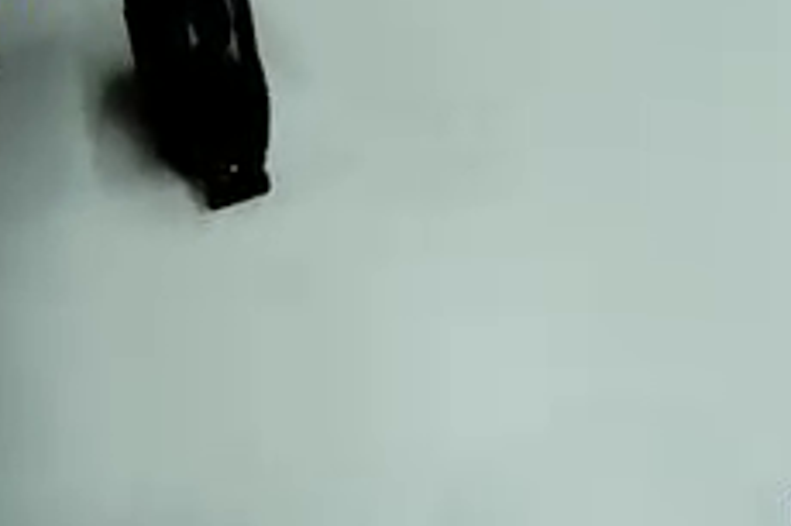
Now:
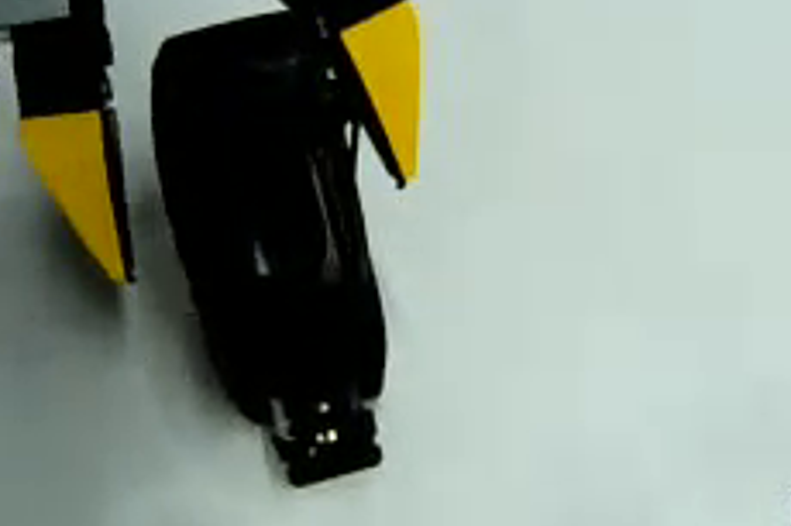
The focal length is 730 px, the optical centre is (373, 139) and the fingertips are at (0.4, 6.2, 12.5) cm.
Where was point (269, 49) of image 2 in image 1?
out of view
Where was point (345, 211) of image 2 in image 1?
[244, 19]
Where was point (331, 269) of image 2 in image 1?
[234, 52]
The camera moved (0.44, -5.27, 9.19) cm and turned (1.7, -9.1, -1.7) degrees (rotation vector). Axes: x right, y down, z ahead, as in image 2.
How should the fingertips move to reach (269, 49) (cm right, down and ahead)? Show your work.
Match in image 1: out of view, so can't triangulate
Estimated depth ≈ 17.0 cm
Right of the camera = (x − centre x) × depth / focal length = (269 − 373) × 17.0 / 730 = -2.4 cm
Down from the camera = (y − centre y) × depth / focal length = (49 − 139) × 17.0 / 730 = -2.1 cm
Offset = (right, down, depth) − fingertips = (-2.4, -2.1, 17.0) − (0.4, 6.2, 12.5) = (-2.8, -8.3, 4.5) cm
If I closed now, would that point be between the fingertips? no
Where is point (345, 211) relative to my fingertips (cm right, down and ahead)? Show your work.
Match in image 1: (244, 19)
Lens distortion: small
Without the rotation = (244, 19) rotated by (-1.7, 9.1, 1.7) degrees = (365, 41)
Parallax in y = 41 − 211 = -170 px
Pixels from centre = 41 − 139 = -98 px
Depth = (focal length × move down − pixels from centre × move ahead) / parallax = (730 × (-5.27) − (-98) × 9.19) / (-170) = (-3847.1 − (-900.62)) / (-170) = -2946.48 / (-170) = 17.3 cm
Right of the camera = (x − centre x) × depth / focal length = (345 − 373) × 17.3 / 730 = -0.7 cm
Down from the camera = (y − centre y) × depth / focal length = (211 − 139) × 17.3 / 730 = 1.7 cm
Offset = (right, down, depth) − fingertips = (-0.7, 1.7, 17.3) − (0.4, 6.2, 12.5) = (-1.1, -4.5, 4.8) cm
If I closed now, would that point be between the fingertips? no
